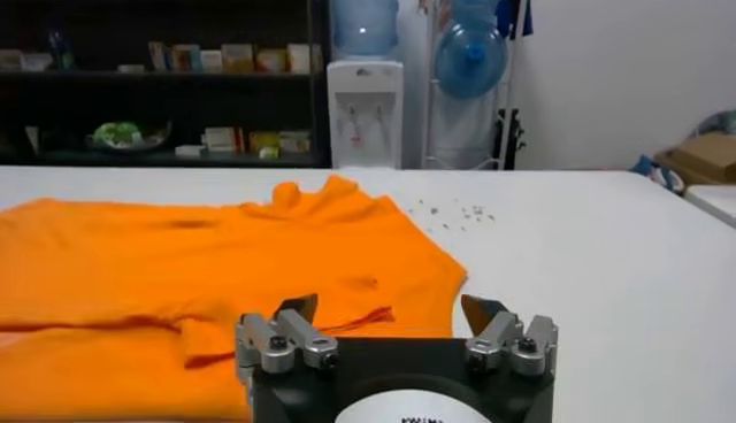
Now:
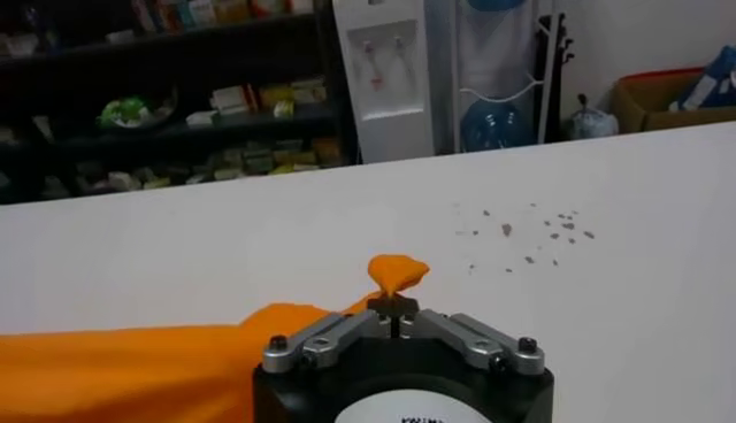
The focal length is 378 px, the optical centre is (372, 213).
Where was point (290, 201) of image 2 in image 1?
[271, 185]
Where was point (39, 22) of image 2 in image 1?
[60, 45]
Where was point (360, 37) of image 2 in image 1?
[346, 100]
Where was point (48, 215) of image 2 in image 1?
[57, 177]
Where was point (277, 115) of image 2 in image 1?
[262, 157]
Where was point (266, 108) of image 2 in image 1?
[252, 150]
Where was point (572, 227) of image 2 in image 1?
[478, 214]
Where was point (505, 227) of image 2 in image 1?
[431, 211]
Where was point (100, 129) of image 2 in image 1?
[90, 146]
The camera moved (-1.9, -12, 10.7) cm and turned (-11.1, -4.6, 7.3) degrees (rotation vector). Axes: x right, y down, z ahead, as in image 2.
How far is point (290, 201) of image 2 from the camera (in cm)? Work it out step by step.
In image 1: (271, 185)
Lens distortion: small
Corrected for the turn = (271, 185) rotated by (11.1, 4.6, -7.3) degrees = (293, 122)
Shift in y = 122 - 201 = -79 px
Pixels from centre = 122 - 213 = -91 px
Depth = (focal length × move down - pixels from centre × move ahead) / shift = (378 × (-12) - (-91) × 10.7) / (-79) = (-4536 - (-973.7)) / (-79) = -3562.3 / (-79) = 45.1 cm
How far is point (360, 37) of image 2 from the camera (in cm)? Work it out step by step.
In image 1: (346, 100)
Lens distortion: small
Corrected for the turn = (346, 100) rotated by (11.1, 4.6, -7.3) degrees = (355, 18)
Shift in y = 18 - 37 = -19 px
Pixels from centre = 18 - 213 = -195 px
Depth = (focal length × move down - pixels from centre × move ahead) / shift = (378 × (-12) - (-195) × 10.7) / (-19) = (-4536 - (-2086.5)) / (-19) = -2449.5 / (-19) = 128.9 cm
